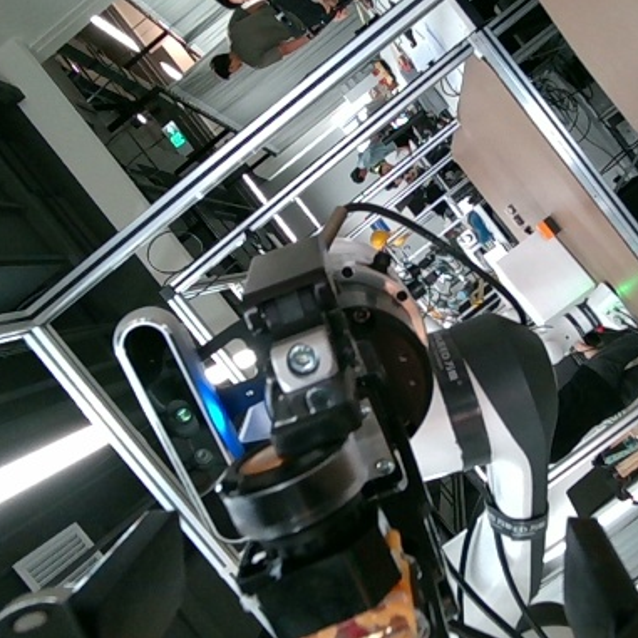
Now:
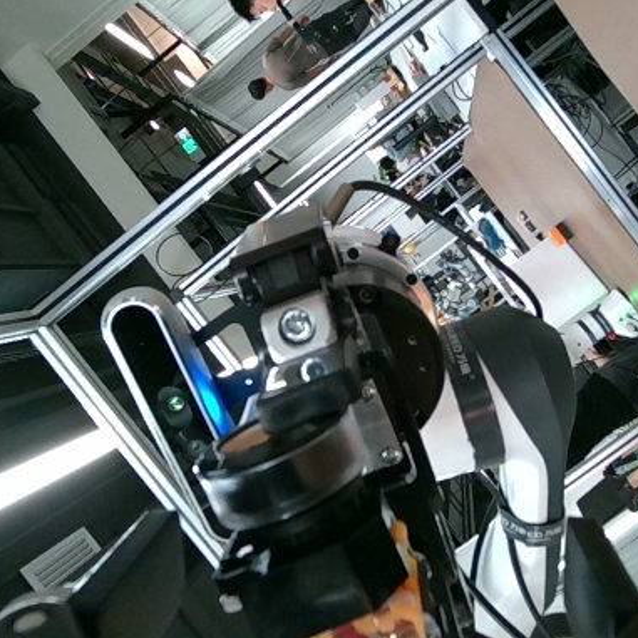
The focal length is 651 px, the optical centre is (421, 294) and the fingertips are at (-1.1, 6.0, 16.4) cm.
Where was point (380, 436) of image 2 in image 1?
[375, 449]
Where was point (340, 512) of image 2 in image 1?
[342, 524]
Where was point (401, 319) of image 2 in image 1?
[392, 337]
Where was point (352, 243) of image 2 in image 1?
[346, 261]
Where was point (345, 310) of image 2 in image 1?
[344, 341]
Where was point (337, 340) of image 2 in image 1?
[338, 371]
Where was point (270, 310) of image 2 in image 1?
[279, 344]
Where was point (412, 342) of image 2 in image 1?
[403, 359]
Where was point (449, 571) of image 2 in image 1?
[437, 570]
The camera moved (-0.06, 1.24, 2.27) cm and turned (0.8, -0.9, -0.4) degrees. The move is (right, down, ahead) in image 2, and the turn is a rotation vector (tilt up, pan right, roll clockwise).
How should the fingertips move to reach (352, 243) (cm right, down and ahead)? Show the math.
Match in image 1: (346, 261)
Lens distortion: small
With the camera's turn undone = (346, 261) rotated by (-0.8, 0.9, 0.4) degrees = (357, 270)
Disparity in y = 270 - 243 = 27 px
Pixels from centre = 270 - 294 = -24 px
Depth = (focal length · move down - pixels from centre · move ahead) / disparity = (651 · 1.24 - (-24) · 2.27) / 27 = (807.24 - (-54.48)) / 27 = 861.72 / 27 = 31.9 cm
Right of the camera = (x - centre x) · depth / focal length = (352 - 421) · 31.9 / 651 = -3.4 cm
Down from the camera = (y - centre y) · depth / focal length = (243 - 294) · 31.9 / 651 = -2.5 cm
Offset = (right, down, depth) - fingertips = (-3.4, -2.5, 31.9) - (-1.1, 6.0, 16.4) = (-2.3, -8.5, 15.5) cm
Between the fingers? no
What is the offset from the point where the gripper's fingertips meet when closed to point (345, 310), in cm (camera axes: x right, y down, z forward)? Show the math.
Match in image 1: (344, 341)
Lens distortion: small
With the camera's turn undone = (344, 341) rotated by (-0.8, 0.9, 0.4) degrees = (354, 350)
Disparity in y = 350 - 310 = 40 px
Pixels from centre = 350 - 294 = 56 px
Depth = (focal length · move down - pixels from centre · move ahead) / disparity = (651 · 1.24 - 56 · 2.27) / 40 = (807.24 - 127.12) / 40 = 680.12 / 40 = 17.0 cm
Right of the camera = (x - centre x) · depth / focal length = (345 - 421) · 17.0 / 651 = -2.0 cm
Down from the camera = (y - centre y) · depth / focal length = (310 - 294) · 17.0 / 651 = 0.4 cm
Offset = (right, down, depth) - fingertips = (-2.0, 0.4, 17.0) - (-1.1, 6.0, 16.4) = (-0.9, -5.6, 0.6) cm
Between the fingers? no
